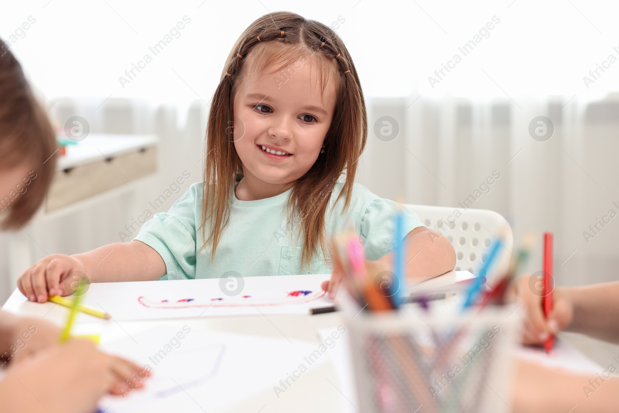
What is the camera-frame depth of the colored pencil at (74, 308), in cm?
99.8
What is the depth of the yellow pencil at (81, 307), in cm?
147.5
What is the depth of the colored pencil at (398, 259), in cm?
84.4
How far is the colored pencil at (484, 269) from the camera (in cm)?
80.5
